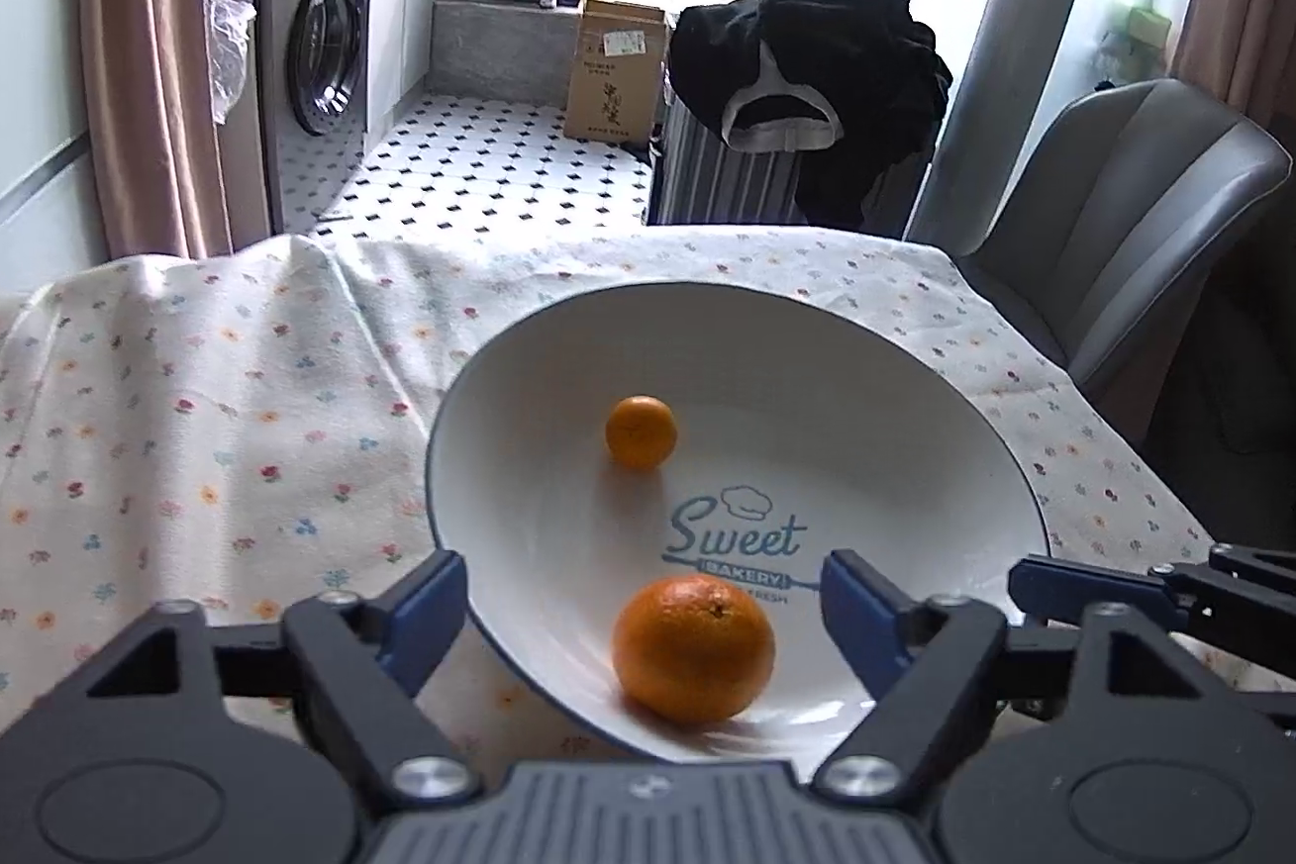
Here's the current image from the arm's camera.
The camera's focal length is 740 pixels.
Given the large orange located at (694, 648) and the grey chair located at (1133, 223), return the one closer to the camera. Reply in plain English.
In the comparison between the large orange located at (694, 648) and the grey chair located at (1133, 223), the closer to the camera is the large orange.
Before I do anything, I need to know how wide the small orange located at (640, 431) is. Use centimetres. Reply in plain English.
Side to side, the width of the small orange located at (640, 431) is about 2.5 cm.
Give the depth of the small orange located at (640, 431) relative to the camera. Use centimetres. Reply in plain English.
The range from the camera to the small orange located at (640, 431) is 25.0 cm.
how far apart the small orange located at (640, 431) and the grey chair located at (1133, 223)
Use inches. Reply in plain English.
Taking depth into account, the small orange located at (640, 431) and the grey chair located at (1133, 223) are 37.6 in apart.
